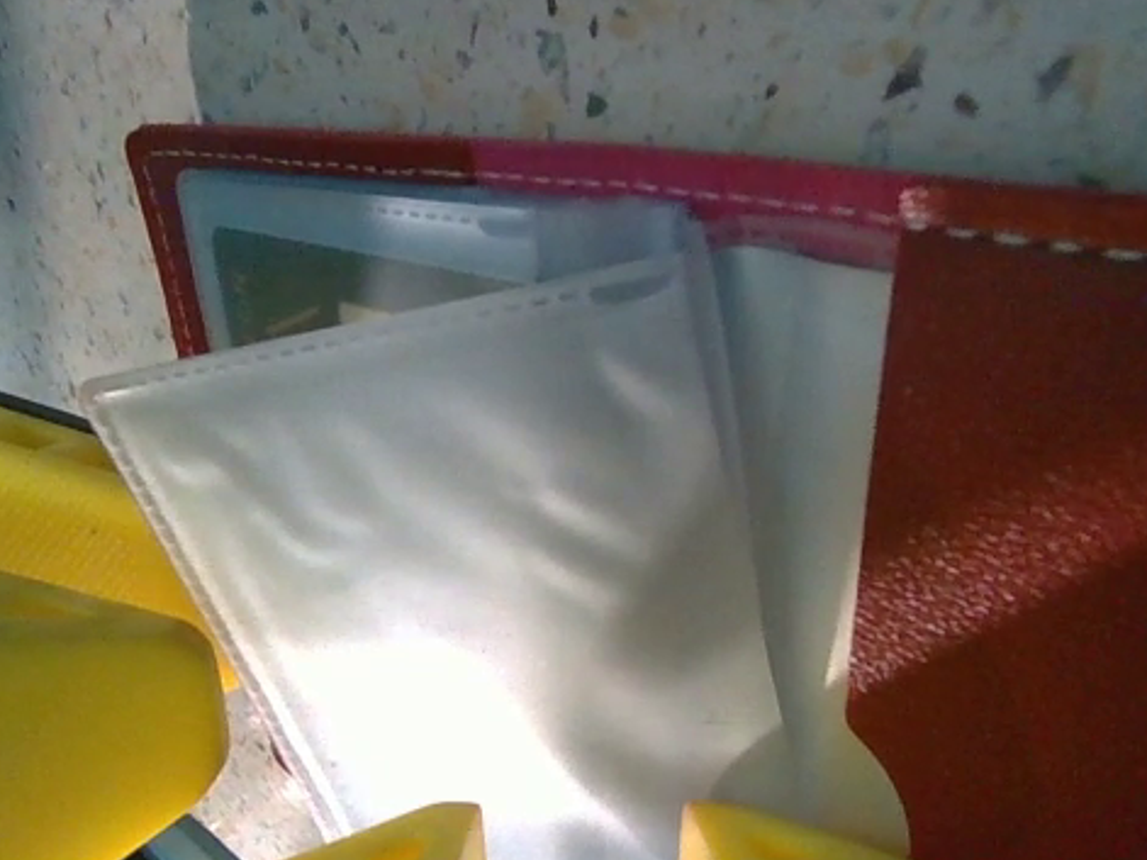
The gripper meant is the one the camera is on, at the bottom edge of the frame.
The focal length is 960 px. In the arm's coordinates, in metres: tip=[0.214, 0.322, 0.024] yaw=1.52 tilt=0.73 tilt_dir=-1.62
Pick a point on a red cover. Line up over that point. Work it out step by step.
Red cover: at (1097, 700)
Where the gripper would land: (615, 823)
Gap right in the picture ≈ 0.037 m
Gap up in the picture ≈ 0.031 m
Picture right, in the arm's axes = (cos(yaw), sin(yaw)) = (cos(1.52), sin(1.52)) = (0.051, 0.999)
Picture up, in the arm's axes = (-sin(yaw), cos(yaw)) = (-0.999, 0.051)
Move = gap right × picture right + gap up × picture up = 0.037 × (0.051, 0.999) + 0.031 × (-0.999, 0.051) = (-0.029, 0.039) m
Target = tip + move = (0.214, 0.322) + (-0.029, 0.039) = (0.185, 0.361) m
Distance to move = √((-0.029)² + 0.039²) = 0.049 m
Lined up to begin with (within 0.02 m)? 0.049 ≥ 0.02, so no
